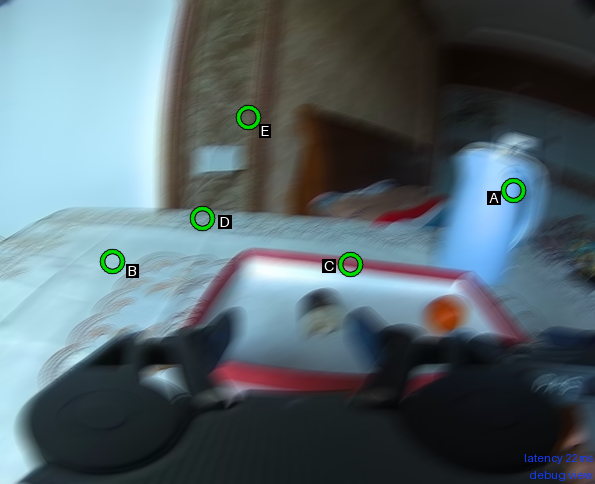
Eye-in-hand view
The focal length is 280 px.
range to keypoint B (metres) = 0.357
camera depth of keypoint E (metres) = 0.963
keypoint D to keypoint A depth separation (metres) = 0.237
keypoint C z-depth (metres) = 0.361
